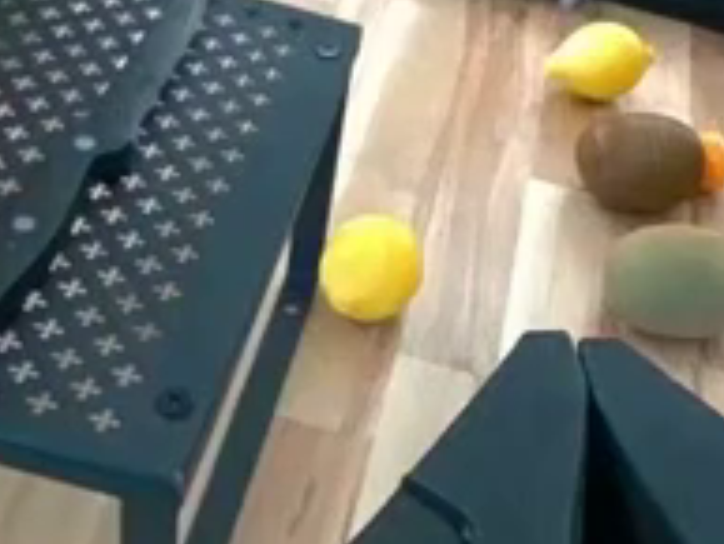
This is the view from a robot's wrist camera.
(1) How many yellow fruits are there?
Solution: There are two yellow fruits.
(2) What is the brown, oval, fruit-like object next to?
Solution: It is next to a greenish oval object, with a bit of something orange on its other side.
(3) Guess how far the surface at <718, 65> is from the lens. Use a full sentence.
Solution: From where the picture was taken, the surface at <718, 65> is about 74.5 centimetres away.
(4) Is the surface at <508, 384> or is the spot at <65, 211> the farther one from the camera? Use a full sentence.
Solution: When the surface at <508, 384> and the spot at <65, 211> are compared by camera distance, the farther is the spot at <65, 211>.
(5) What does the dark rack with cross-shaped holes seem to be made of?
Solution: Painted metal
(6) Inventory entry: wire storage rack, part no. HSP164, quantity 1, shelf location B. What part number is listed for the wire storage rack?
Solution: HSP164
